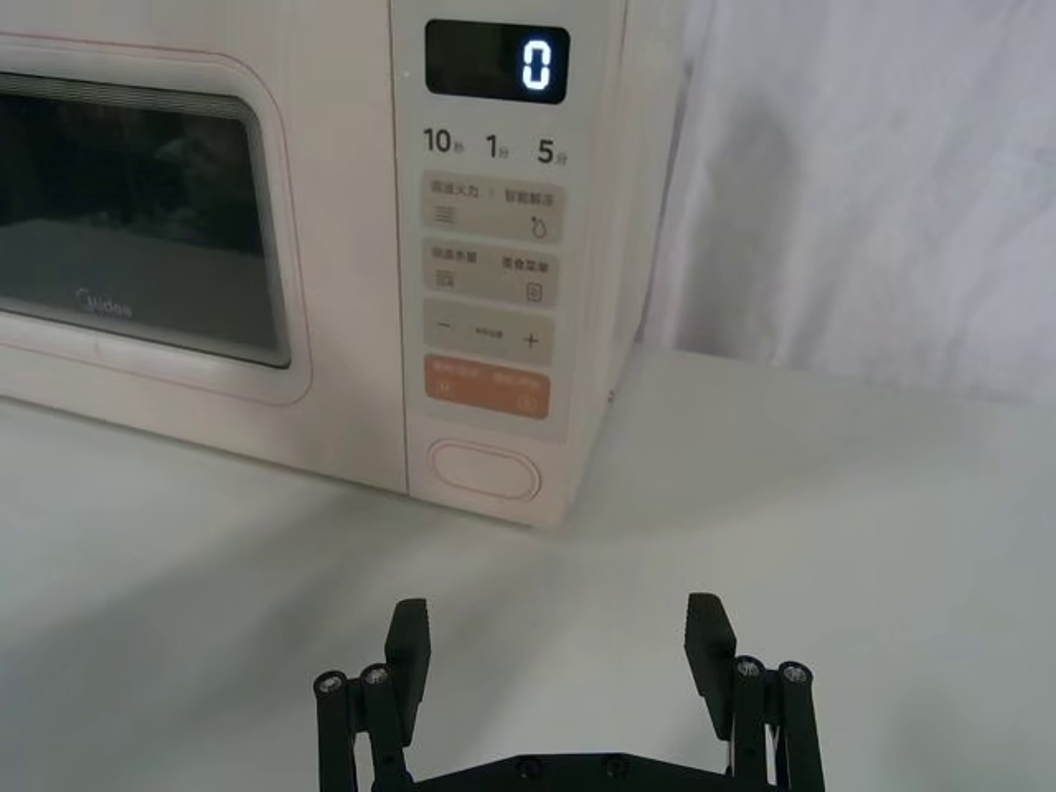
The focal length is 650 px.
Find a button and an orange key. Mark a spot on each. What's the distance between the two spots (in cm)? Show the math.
Button: pixel (482, 467), depth ~ 31.5 cm
Orange key: pixel (487, 388), depth ~ 29.2 cm
Difference across the image ~ 3.8 cm
Depth difference = 31.5 - 29.2 = 2.3 cm
Total distance = sqrt(difference across the image**2 + depth difference**2) = sqrt(3.8**2 + 2.3**2) = 4.4 cm
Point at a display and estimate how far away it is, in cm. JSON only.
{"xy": [497, 61], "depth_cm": 22.6}
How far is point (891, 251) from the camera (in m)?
0.536
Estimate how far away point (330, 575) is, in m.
0.307
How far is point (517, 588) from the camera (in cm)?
30.8
